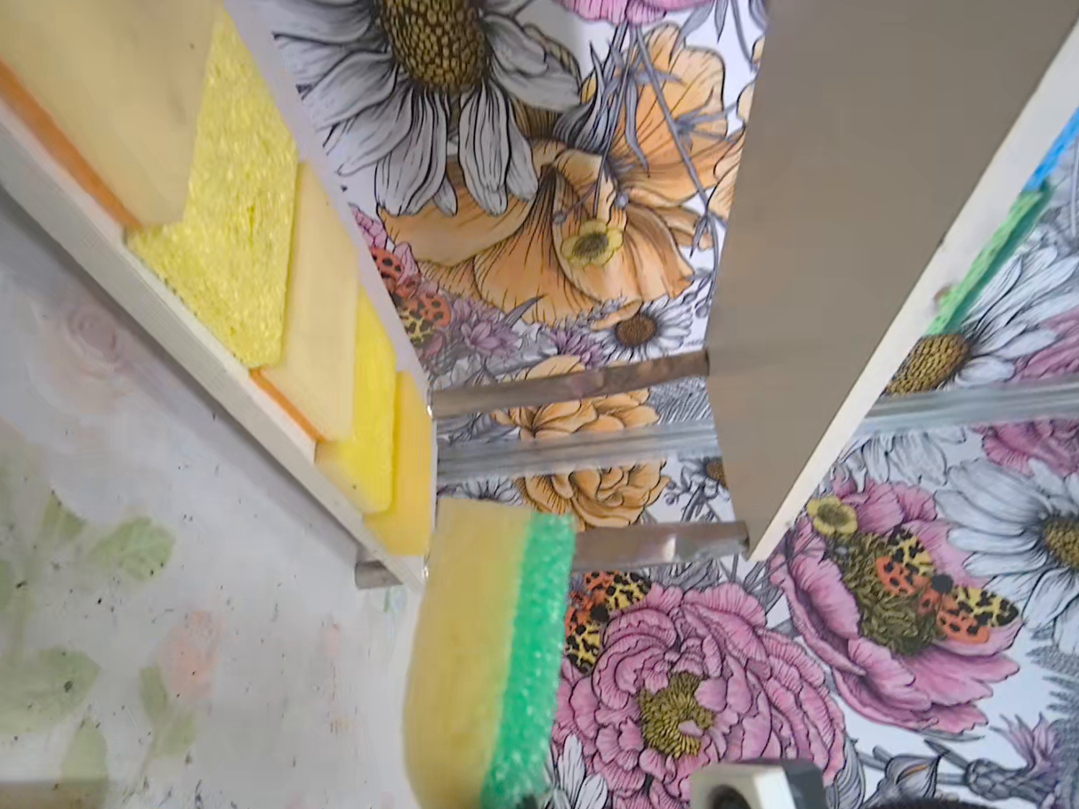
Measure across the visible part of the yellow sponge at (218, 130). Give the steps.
True span ≈ 12.4 cm
Edge pixels: (202, 322), (228, 19)
Span in pixels = √((228 − 202)² + (322 − 19)²) = 304 px
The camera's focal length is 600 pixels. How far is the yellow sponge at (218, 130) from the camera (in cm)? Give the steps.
Depth = focal length × true span ÷ span in pixels = 600 × 12.4 ÷ 304 = 24.5 cm
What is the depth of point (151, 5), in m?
0.188
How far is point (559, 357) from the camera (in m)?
0.799
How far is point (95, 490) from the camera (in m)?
0.258
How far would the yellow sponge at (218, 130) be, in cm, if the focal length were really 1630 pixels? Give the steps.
Depth = focal length × true span ÷ span in pixels = 1630 × 12.4 ÷ 304 = 66.5 cm
